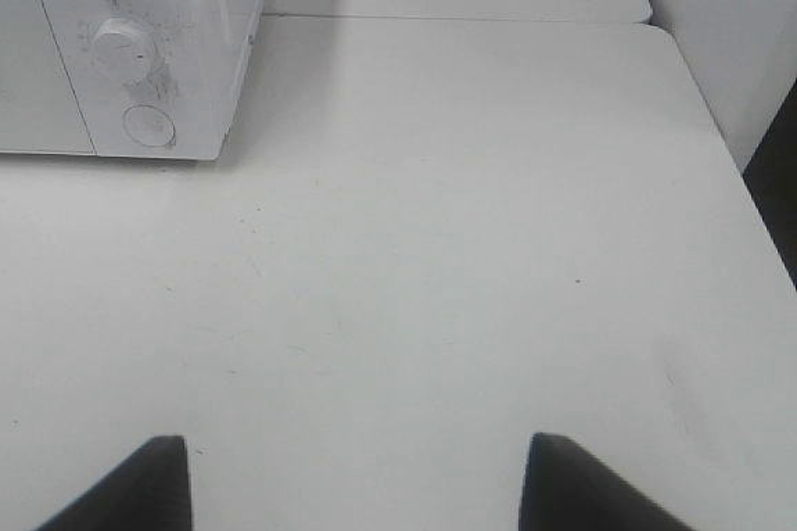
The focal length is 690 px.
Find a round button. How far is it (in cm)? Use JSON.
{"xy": [149, 125], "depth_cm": 50.0}
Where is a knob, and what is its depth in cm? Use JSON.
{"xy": [124, 45], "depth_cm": 43.3}
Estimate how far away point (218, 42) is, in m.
0.500
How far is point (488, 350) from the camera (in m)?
0.436
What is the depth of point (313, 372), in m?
0.423
